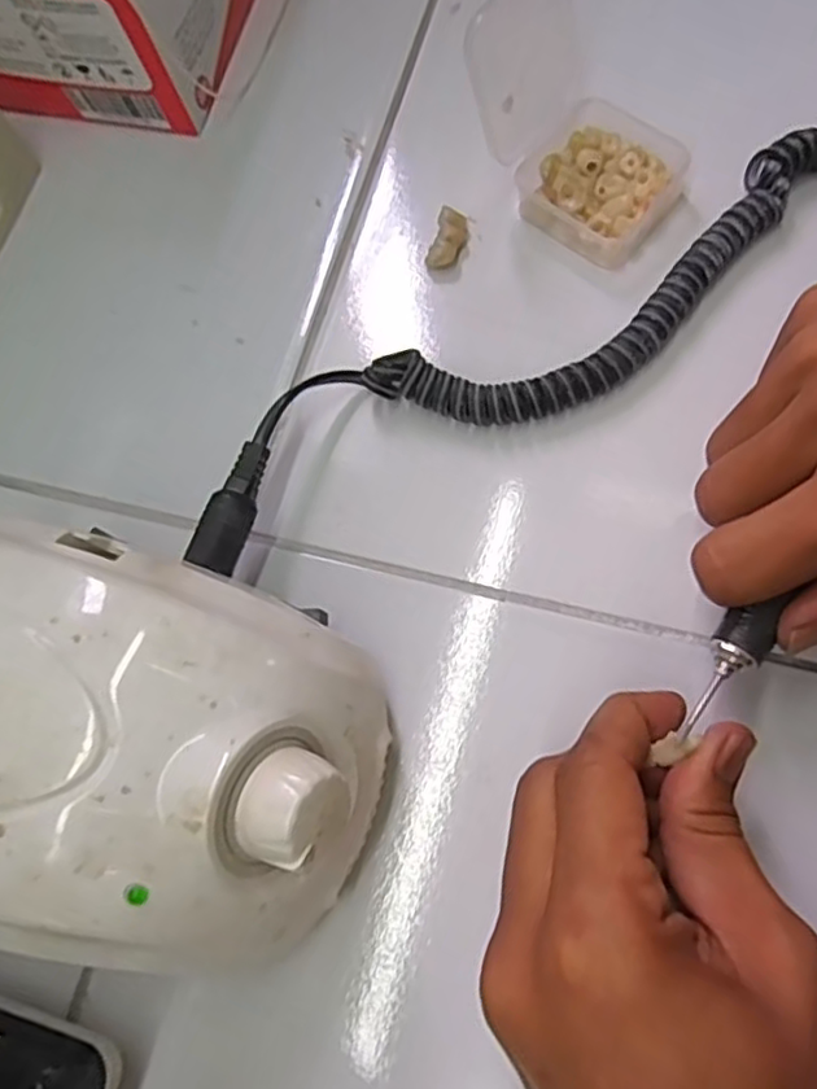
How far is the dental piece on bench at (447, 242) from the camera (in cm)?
30.9
